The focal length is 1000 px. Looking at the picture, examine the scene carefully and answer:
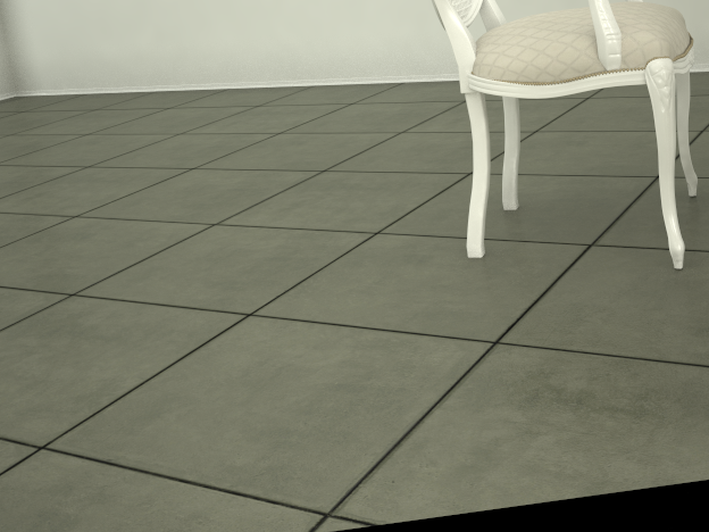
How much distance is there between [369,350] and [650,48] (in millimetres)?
880

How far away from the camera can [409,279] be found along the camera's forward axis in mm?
2432

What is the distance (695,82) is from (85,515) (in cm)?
343

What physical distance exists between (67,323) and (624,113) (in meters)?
2.35

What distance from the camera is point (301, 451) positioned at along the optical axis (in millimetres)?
1728

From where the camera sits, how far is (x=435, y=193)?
3.12m

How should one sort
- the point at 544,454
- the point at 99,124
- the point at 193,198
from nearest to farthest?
the point at 544,454 < the point at 193,198 < the point at 99,124

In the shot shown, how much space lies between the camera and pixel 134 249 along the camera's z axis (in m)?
2.98

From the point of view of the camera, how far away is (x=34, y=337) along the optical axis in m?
2.41

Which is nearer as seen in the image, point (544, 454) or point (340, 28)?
point (544, 454)

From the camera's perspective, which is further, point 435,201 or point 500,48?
point 435,201

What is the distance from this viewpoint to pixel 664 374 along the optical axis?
1.80m

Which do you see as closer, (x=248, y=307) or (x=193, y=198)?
(x=248, y=307)

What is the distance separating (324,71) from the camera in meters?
5.57

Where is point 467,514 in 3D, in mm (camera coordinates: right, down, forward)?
(181, 392, 1674)

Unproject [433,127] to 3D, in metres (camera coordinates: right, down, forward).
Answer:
(0.32, -0.56, 4.07)

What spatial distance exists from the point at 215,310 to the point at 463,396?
0.79m

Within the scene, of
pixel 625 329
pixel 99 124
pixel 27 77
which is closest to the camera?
pixel 625 329

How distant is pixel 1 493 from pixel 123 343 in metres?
0.59

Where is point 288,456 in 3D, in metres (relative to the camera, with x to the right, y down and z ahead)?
(-0.11, 0.31, 1.72)

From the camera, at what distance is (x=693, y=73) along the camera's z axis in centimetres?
446

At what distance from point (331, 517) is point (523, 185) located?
1.74 m

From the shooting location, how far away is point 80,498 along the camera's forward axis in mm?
1688
